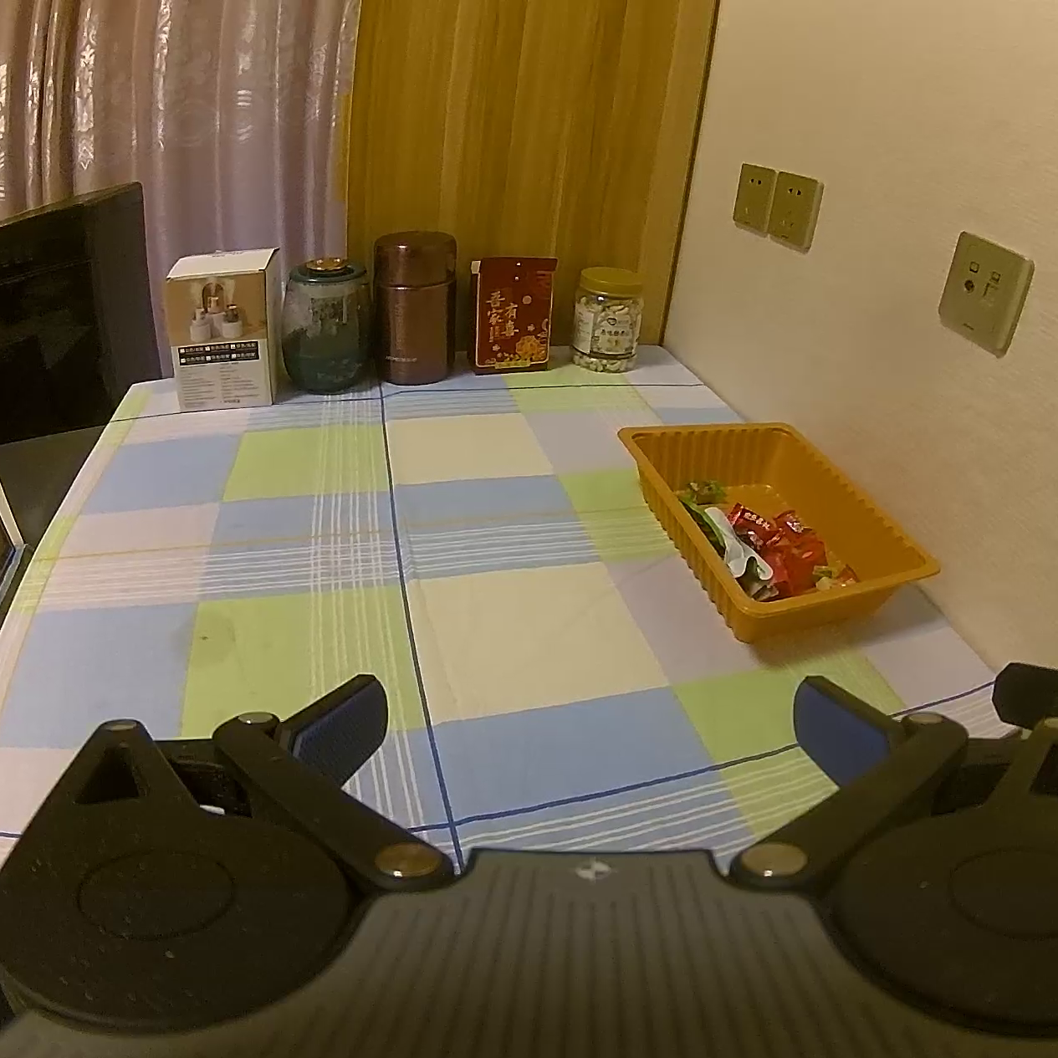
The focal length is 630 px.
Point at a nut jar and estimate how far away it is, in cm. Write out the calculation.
Location: (606, 323)
Opposite edges: (573, 317), (640, 322)
Size in pixels = √((640 - 573)² + (322 - 317)²) = 67 px
True size ≈ 9.8 cm
Depth = focal length · true size / size in pixels = 630 · 9.8 / 67 = 92.1 cm
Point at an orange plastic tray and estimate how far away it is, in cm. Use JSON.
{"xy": [876, 519], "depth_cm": 55.2}
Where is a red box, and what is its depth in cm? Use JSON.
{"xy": [514, 314], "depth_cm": 81.1}
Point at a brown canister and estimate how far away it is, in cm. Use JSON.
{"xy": [416, 310], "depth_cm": 75.6}
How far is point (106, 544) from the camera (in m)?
0.473
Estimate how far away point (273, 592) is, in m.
0.469
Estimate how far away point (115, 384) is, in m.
0.775
